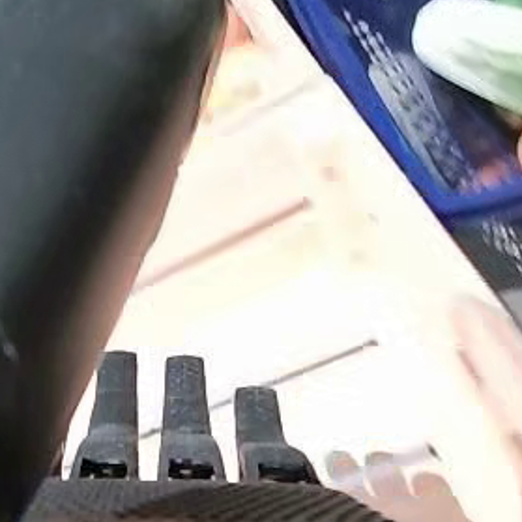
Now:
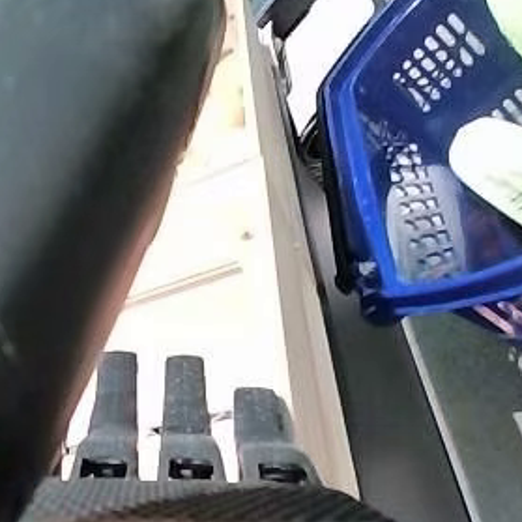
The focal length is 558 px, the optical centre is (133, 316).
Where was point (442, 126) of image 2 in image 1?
[401, 12]
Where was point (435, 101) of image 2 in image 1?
out of view
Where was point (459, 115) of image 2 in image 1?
out of view
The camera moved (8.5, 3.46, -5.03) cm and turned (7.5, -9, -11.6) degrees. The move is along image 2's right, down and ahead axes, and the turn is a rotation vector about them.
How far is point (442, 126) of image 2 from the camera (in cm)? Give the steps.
Same point in image 1: (401, 12)
Lens distortion: small
With the camera's turn undone = (401, 12) rotated by (-7.5, 9, 11.6) degrees = (552, 146)
Shift in x = 552 - 442 = 110 px
Pixels from centre = 552 - 133 = 419 px
Depth = (focal length × move right - pixels from centre × move ahead) / shift = (558 × 8.5 - 419 × (-5.03)) / 110 = (4743 - (-2107.57)) / 110 = 6850.57 / 110 = 62.3 cm
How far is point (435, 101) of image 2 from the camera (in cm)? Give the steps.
Same point in image 1: out of view, so can't triangulate
Estimated depth ≈ 62.3 cm
